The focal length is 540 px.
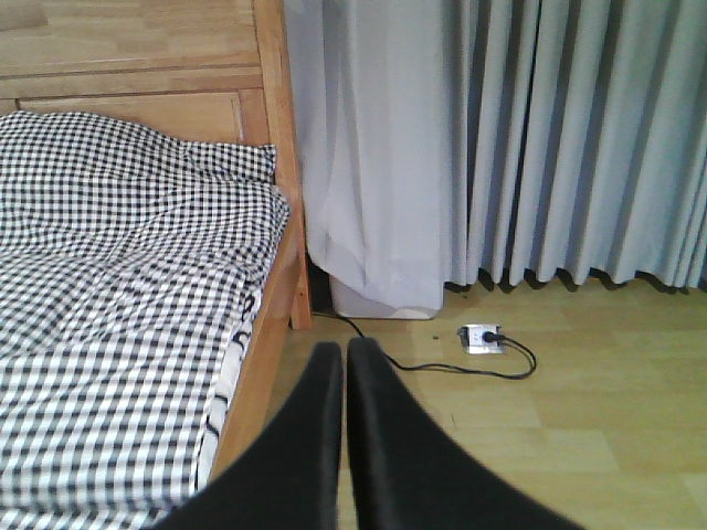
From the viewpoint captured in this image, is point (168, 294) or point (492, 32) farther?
point (492, 32)

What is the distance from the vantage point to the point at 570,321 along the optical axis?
1680mm

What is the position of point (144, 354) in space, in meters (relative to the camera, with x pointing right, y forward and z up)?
(-0.261, 0.729, -0.151)

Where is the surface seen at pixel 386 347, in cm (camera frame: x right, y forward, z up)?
(13.1, 160.8, -31.1)

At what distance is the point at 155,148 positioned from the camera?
1.36 meters

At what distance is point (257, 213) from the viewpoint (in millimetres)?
1221

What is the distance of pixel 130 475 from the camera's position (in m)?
0.61

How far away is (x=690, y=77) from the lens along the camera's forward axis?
4.988 ft

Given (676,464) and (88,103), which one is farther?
(88,103)

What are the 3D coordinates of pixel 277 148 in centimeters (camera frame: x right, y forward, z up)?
(-16.7, 143.5, 24.4)

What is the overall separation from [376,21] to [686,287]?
132.1cm

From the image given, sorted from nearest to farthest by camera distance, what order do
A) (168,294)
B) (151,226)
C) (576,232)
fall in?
(168,294) < (151,226) < (576,232)

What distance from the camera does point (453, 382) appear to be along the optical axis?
1.47 metres

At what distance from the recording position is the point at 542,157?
1.63 metres

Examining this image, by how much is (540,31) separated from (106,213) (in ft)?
3.85

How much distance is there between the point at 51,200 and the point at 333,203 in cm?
70.9

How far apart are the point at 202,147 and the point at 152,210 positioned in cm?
26.0

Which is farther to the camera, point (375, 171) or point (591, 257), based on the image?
point (591, 257)

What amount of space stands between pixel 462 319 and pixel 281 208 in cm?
71.0

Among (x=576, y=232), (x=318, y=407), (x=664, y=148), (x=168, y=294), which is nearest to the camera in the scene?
(x=318, y=407)

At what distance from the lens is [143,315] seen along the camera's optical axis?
2.636 ft

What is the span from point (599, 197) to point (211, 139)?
1153mm

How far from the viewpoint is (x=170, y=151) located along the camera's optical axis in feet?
4.51
